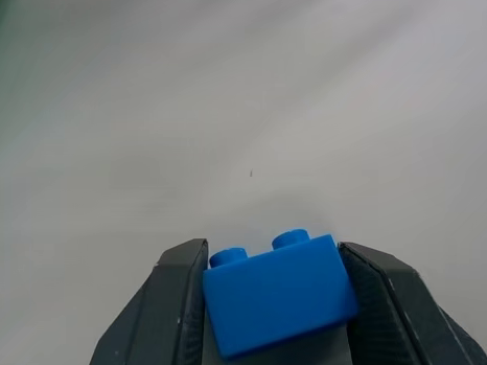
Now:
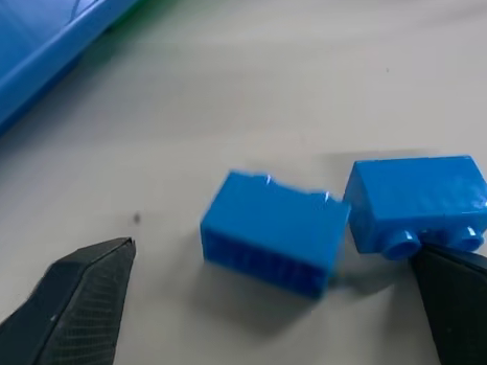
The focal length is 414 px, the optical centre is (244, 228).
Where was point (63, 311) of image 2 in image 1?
on the gripper
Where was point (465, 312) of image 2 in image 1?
on the gripper
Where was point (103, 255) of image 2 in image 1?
on the gripper
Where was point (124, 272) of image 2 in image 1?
on the gripper
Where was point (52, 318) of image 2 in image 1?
on the gripper
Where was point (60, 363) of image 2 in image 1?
on the gripper
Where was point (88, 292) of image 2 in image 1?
on the gripper
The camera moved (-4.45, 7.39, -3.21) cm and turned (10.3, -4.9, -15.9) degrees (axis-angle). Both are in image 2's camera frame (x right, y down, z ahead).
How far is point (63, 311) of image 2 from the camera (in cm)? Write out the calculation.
Same point in image 1: it moves with the camera, so can't triangulate
Depth by eye ≈ 6.4 cm
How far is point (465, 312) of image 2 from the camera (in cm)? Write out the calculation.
Same point in image 1: it moves with the camera, so can't triangulate
Depth by eye ≈ 7.9 cm
